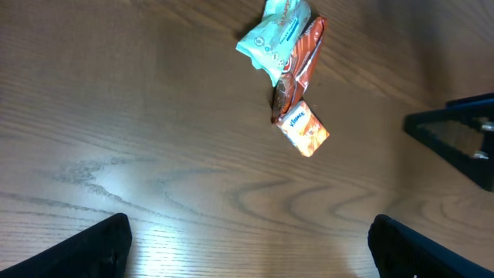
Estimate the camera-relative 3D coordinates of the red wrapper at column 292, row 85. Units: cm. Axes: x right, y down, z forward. (6.3, -7.9, 36.3)
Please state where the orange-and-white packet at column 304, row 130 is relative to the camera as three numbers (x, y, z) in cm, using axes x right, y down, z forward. (8.3, -1.3, 37.5)
